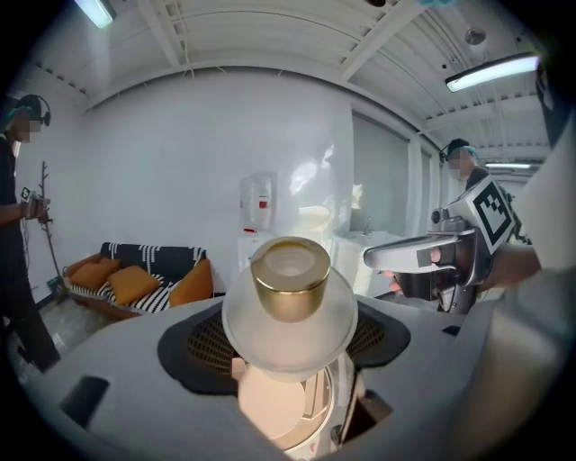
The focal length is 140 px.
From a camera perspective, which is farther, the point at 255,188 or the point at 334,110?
the point at 334,110

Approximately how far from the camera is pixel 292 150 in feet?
4.321

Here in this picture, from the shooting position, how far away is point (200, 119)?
3.426 feet

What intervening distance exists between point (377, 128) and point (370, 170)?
2.645 ft

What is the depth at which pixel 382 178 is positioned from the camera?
180.1 cm

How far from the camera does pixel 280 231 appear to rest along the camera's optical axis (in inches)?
56.68

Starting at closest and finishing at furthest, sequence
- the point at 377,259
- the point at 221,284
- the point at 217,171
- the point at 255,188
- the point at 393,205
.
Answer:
the point at 377,259 < the point at 255,188 < the point at 217,171 < the point at 221,284 < the point at 393,205

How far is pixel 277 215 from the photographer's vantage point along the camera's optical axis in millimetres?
1403

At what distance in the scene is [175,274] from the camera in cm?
113.4

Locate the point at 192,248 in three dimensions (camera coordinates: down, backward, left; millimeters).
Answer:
(210, -1235, 986)

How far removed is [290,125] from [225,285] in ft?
6.293

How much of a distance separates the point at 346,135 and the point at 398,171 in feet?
4.212

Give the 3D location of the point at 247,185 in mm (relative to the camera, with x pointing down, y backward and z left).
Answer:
(-347, -1055, 321)

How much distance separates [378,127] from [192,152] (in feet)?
8.660

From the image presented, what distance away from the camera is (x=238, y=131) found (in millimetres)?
1163

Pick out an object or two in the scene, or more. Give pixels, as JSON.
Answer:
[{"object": "container", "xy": [288, 311]}]

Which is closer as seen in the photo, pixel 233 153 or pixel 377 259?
pixel 377 259

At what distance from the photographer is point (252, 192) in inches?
41.82
